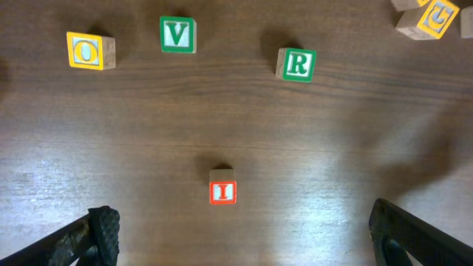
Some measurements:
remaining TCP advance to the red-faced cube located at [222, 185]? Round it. 15 centimeters.
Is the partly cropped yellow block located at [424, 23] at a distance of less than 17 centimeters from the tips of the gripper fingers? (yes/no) no
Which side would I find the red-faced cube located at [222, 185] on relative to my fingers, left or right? The answer is left.
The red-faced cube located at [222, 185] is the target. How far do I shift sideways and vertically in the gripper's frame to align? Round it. It's 2 centimeters left and 10 centimeters down in the gripper's frame.
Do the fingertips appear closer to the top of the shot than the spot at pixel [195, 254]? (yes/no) Yes.
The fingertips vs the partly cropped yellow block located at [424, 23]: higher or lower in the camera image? In the camera image, the fingertips appear lower than the partly cropped yellow block located at [424, 23].
